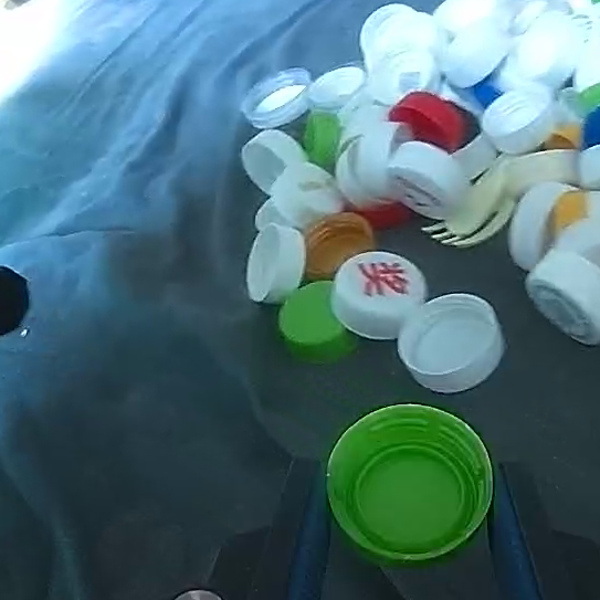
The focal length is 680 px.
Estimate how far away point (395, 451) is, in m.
0.12
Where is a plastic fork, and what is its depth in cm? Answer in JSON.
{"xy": [477, 208], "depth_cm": 24.4}
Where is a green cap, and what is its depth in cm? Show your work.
Pixel: (409, 480)
Edge pixels: (409, 404), (409, 564)
Size in pixels = 564 - 404 = 160 px
Real size ≈ 2.8 cm
Distance from the camera = focal length × real size / size in pixels = 680 × 2.8 / 160 = 11.9 cm
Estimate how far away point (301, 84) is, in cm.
34.9
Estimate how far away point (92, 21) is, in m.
0.64
